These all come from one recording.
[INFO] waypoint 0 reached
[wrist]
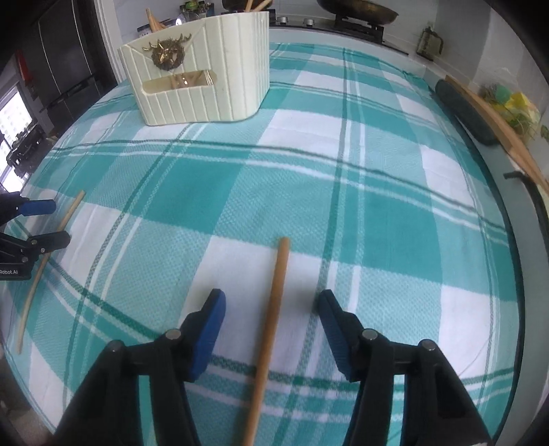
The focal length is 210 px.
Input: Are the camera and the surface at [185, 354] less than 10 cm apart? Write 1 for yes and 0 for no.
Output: 1
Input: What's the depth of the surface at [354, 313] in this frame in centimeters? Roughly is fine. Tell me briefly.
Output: I'd estimate 12 cm.
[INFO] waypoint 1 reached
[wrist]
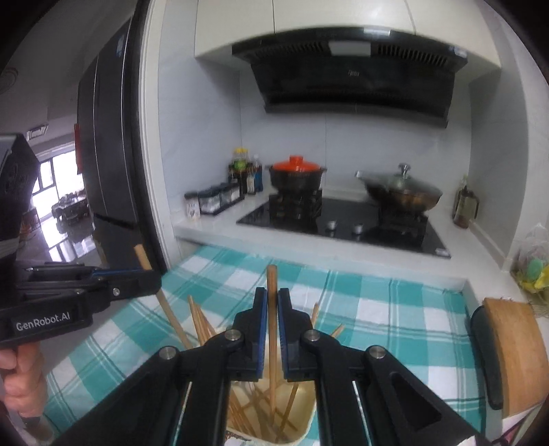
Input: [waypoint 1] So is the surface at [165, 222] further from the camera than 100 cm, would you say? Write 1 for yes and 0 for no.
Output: 0
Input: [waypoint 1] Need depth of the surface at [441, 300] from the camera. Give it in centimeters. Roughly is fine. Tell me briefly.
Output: Approximately 41 cm.
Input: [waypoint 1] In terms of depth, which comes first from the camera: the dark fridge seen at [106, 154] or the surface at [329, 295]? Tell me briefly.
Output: The surface at [329, 295] is closer.
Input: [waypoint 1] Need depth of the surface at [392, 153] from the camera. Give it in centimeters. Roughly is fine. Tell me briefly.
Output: It's about 84 cm away.
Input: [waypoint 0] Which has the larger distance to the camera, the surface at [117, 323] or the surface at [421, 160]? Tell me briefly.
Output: The surface at [421, 160] sits farther back.
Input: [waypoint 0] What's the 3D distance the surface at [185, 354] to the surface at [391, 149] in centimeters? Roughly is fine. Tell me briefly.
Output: My estimate is 25 cm.
